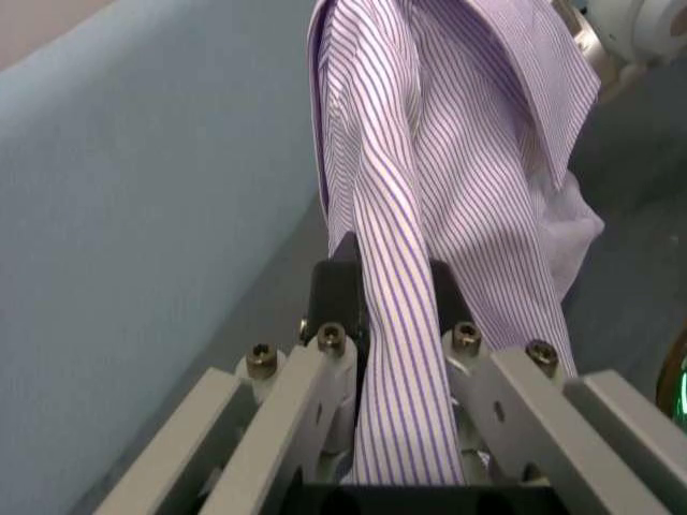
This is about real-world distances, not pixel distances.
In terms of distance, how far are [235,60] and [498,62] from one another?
0.527 m

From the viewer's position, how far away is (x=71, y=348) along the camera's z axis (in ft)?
1.539

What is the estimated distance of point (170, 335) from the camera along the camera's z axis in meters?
0.572

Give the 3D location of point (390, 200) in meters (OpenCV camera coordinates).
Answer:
(0.016, -0.015, 0.115)

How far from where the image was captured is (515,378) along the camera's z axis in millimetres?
76

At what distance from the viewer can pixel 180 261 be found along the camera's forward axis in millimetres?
569

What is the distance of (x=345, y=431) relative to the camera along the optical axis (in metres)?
0.095

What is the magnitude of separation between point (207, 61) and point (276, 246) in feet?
0.909

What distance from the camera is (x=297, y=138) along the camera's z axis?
71.3 centimetres

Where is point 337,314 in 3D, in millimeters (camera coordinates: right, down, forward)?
(-1, 12, 101)

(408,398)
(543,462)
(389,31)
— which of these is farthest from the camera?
(389,31)

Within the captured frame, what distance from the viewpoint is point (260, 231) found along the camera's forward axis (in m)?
0.676

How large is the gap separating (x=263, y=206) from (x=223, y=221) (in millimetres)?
86

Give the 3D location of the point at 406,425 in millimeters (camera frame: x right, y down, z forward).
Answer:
(17, 32, 90)

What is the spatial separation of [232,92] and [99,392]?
1.334ft

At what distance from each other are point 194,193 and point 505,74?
1.685ft

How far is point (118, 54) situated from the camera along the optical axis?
18.70 inches

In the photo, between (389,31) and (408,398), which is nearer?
(408,398)

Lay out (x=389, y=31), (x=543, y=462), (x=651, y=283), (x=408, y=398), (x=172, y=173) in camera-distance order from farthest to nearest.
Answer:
1. (x=172, y=173)
2. (x=651, y=283)
3. (x=389, y=31)
4. (x=408, y=398)
5. (x=543, y=462)

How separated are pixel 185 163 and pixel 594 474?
590 millimetres

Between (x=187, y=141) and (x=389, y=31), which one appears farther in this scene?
(x=187, y=141)

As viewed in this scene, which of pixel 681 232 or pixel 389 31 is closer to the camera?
pixel 389 31

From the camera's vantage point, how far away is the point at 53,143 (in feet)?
1.399
